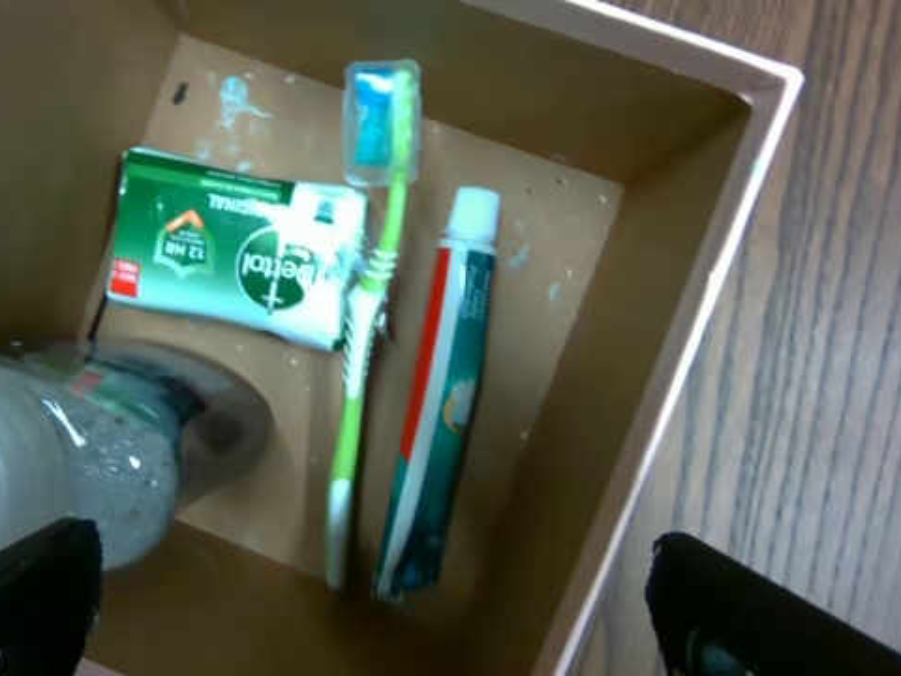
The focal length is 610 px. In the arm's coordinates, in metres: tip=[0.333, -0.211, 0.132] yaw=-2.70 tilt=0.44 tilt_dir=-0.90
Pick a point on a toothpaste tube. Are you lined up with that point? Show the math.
Toothpaste tube: at (447, 378)
Spot straight below the gripper: (406, 430)
Gap right in the picture ≈ 0.013 m
Gap up in the picture ≈ 0.019 m
Picture right, in the arm's axes = (cos(yaw), sin(yaw)) = (cos(-2.70), sin(-2.70)) = (-0.904, -0.427)
Picture up, in the arm's axes = (-sin(yaw), cos(yaw)) = (0.427, -0.904)
Move = gap right × picture right + gap up × picture up = 0.013 × (-0.904, -0.427) + 0.019 × (0.427, -0.904) = (-0.004, -0.023) m
New position = tip + move = (0.333, -0.211) + (-0.004, -0.023) = (0.329, -0.234) m
Distance to move = √((-0.004)² + (-0.023)²) = 0.023 m
Lined up (within 0.02 m)? 0.023 ≥ 0.02, so no
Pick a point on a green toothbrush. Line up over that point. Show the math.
Green toothbrush: at (380, 132)
Spot straight below the gripper: (406, 430)
Gap right in the picture ≈ -0.008 m
Gap up in the picture ≈ 0.096 m
Picture right, in the arm's axes = (cos(yaw), sin(yaw)) = (cos(-2.70), sin(-2.70)) = (-0.904, -0.427)
Picture up, in the arm's axes = (-sin(yaw), cos(yaw)) = (0.427, -0.904)
Move = gap right × picture right + gap up × picture up = -0.008 × (-0.904, -0.427) + 0.096 × (0.427, -0.904) = (0.048, -0.083) m
New position = tip + move = (0.333, -0.211) + (0.048, -0.083) = (0.381, -0.294) m
Distance to move = √(0.048² + (-0.083)²) = 0.096 m
Lined up before the move (within 0.02 m)? 0.096 ≥ 0.02, so no
